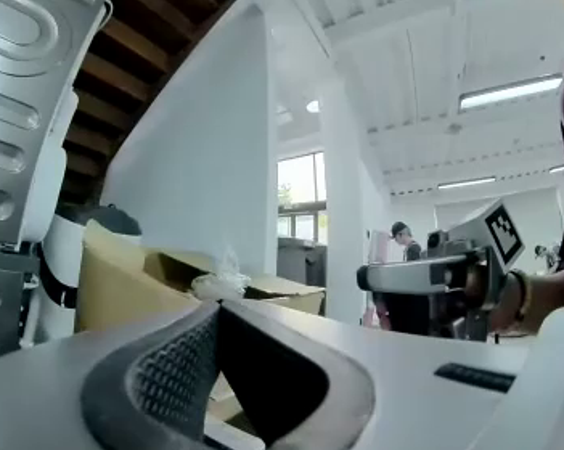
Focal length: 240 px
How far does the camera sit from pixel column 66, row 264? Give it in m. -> Depth: 0.797 m.
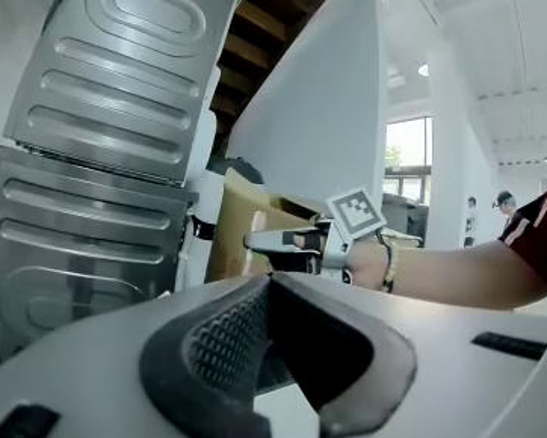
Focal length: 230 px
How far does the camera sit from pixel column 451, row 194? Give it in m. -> Depth: 1.397 m.
